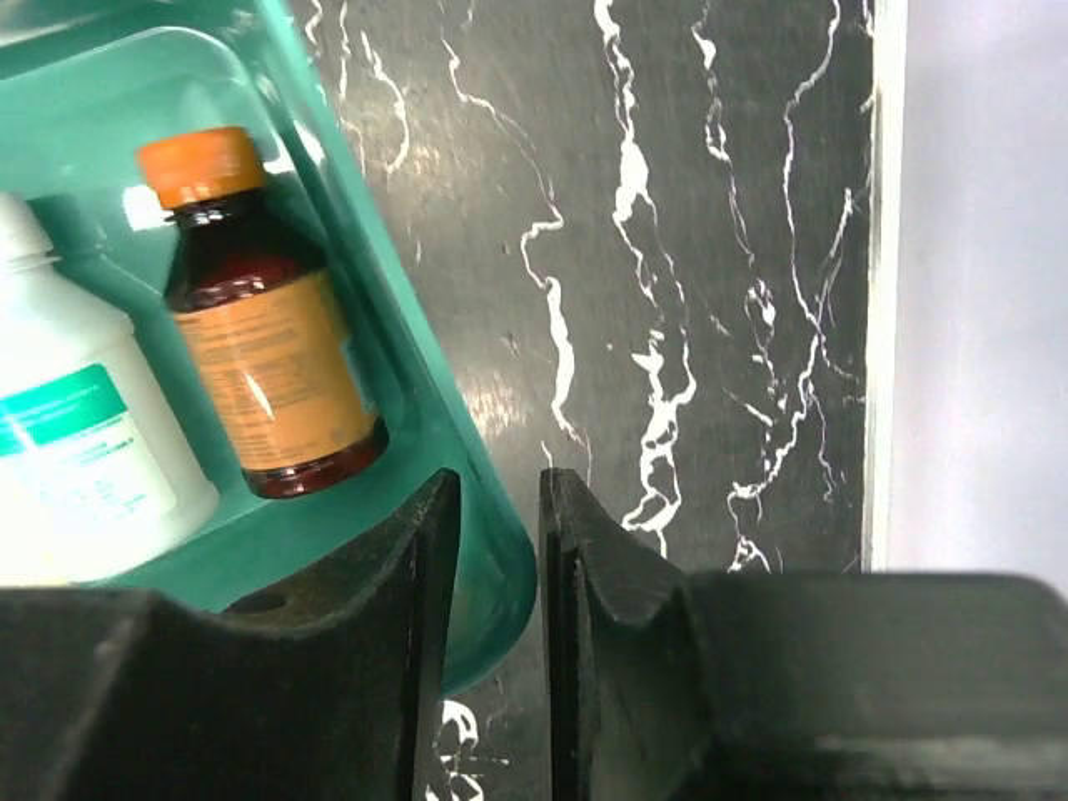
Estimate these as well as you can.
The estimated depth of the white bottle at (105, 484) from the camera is 17cm.
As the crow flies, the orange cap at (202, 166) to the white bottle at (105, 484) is 9cm.
